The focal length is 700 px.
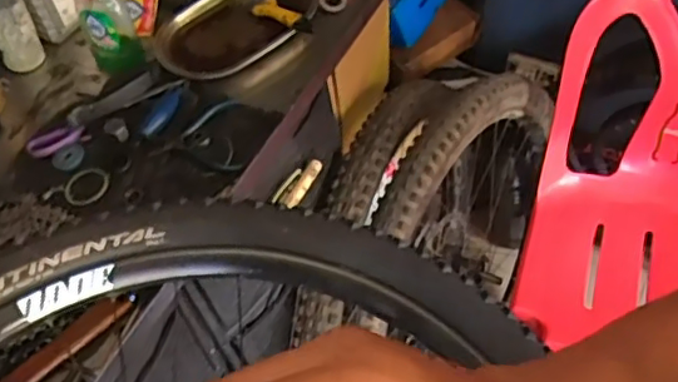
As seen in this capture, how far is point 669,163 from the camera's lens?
1.167 meters

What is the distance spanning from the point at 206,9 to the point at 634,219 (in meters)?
0.775

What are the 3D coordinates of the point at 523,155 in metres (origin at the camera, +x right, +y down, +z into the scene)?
(0.373, -0.072, 1.420)

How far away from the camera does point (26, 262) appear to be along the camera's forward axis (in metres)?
0.609

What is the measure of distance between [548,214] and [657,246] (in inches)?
7.06

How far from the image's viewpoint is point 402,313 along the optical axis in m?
0.668

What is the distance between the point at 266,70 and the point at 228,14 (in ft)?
0.350

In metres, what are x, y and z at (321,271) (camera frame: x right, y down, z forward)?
(-0.017, 0.076, 0.668)

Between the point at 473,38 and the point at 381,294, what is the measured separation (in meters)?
0.901

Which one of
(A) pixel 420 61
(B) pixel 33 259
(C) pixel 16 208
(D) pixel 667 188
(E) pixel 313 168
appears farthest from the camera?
(A) pixel 420 61

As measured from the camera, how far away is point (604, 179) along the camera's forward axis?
120.3cm

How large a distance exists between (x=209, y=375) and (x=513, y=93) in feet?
2.075

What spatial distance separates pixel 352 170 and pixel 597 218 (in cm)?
47.4

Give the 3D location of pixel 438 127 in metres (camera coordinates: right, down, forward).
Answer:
(0.140, -0.091, 0.990)

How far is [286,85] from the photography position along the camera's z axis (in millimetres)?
890

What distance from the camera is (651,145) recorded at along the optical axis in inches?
45.77

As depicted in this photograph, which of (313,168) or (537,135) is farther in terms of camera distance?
(537,135)

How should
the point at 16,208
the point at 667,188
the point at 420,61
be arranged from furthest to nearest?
the point at 420,61
the point at 667,188
the point at 16,208

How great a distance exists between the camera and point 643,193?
1187mm

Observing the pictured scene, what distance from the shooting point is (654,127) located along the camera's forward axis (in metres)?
1.136

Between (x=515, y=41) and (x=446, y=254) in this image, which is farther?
(x=515, y=41)

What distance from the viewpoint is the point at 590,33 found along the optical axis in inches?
42.91

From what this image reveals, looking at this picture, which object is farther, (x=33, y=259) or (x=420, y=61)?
(x=420, y=61)
